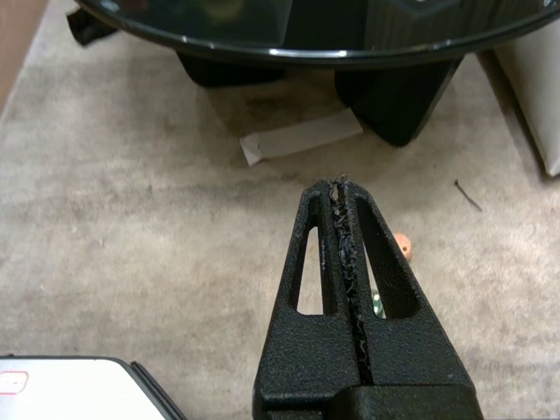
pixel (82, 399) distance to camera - 42.1 cm.
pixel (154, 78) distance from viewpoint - 101.0 cm.
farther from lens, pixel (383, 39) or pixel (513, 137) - Pixel (513, 137).
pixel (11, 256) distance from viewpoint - 77.9 cm.
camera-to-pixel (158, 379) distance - 64.9 cm.
